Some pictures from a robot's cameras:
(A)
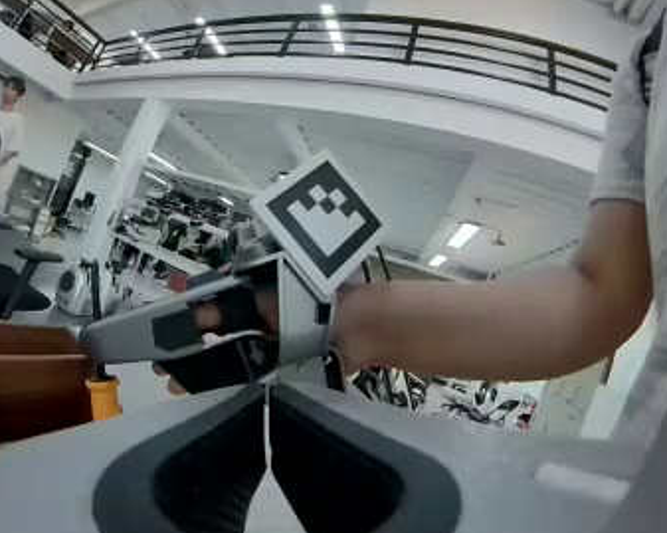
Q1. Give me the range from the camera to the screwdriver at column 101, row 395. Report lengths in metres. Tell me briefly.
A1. I'd say 0.13 m.

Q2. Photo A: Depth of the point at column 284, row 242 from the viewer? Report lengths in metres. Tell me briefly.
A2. 0.15 m, roughly.

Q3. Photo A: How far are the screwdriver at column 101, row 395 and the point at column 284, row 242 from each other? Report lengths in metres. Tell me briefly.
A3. Around 0.14 m, point to point.

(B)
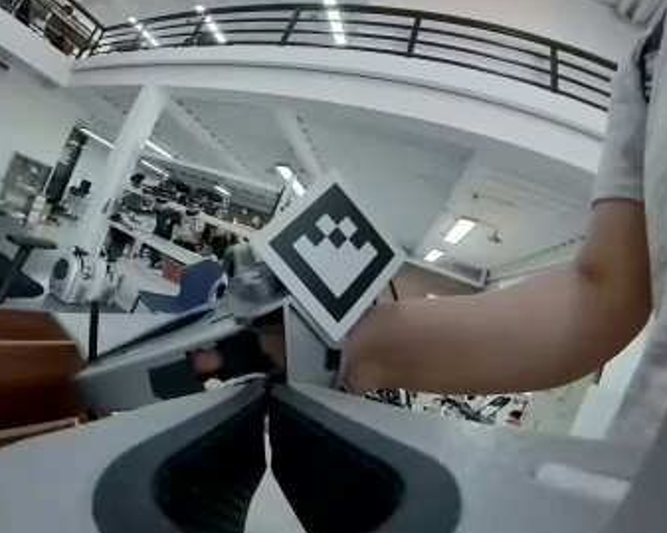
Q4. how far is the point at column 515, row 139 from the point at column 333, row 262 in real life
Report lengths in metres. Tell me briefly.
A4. Looks like 2.46 m.

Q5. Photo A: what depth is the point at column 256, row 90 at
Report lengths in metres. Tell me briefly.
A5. About 2.50 m from the camera.

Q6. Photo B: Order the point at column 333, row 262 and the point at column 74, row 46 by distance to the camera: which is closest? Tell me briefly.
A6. The point at column 333, row 262 is nearer.

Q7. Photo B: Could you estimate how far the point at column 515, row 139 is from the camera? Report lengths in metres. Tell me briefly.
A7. The camera is 1.99 m from the point at column 515, row 139.

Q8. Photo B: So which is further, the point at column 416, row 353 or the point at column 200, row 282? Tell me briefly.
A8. The point at column 200, row 282 lies farther out.

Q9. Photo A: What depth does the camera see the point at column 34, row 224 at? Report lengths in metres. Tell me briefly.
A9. The depth is 3.73 m.

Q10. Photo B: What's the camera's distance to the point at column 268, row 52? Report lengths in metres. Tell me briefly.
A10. Close to 2.37 m.

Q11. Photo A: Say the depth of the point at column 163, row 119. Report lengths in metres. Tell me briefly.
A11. Approximately 2.93 m.

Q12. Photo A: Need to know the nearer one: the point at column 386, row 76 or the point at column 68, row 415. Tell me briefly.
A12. That's the point at column 68, row 415.

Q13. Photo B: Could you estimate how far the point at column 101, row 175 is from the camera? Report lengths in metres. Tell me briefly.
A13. The camera is 2.59 m from the point at column 101, row 175.

